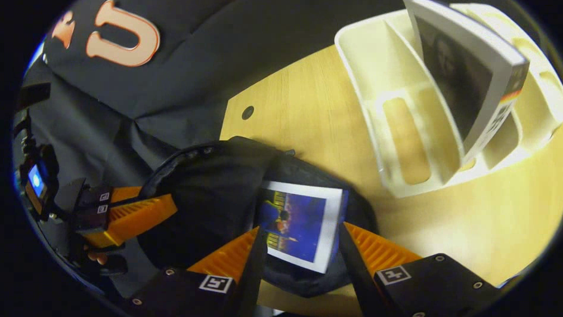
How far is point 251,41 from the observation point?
430 millimetres

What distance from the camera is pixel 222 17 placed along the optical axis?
12.86 inches

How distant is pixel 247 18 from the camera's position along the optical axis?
342 mm

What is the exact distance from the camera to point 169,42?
1.216ft

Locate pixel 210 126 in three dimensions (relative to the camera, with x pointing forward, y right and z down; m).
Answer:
(0.871, -0.346, -0.169)

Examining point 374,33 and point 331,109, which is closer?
point 374,33

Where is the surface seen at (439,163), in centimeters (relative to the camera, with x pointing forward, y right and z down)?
(22.2, 24.2, 1.4)

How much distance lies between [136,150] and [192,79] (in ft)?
1.637

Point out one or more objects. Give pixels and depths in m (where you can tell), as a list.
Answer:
- blue-covered book (299, 221): 0.319 m
- white bookshelf (380, 65): 0.254 m
- grey portrait-covered book (463, 83)
- black schoolbag (213, 191)

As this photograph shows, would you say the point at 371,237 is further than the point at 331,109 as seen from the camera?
No

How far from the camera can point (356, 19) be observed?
34.9 centimetres

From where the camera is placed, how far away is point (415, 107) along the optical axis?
0.271 metres

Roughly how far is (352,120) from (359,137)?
4.9cm

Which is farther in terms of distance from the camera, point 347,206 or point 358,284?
point 347,206

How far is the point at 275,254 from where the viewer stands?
0.329 meters

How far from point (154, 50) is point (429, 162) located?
2.387ft

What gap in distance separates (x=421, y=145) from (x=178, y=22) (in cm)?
61.4

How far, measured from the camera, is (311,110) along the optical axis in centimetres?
44.1
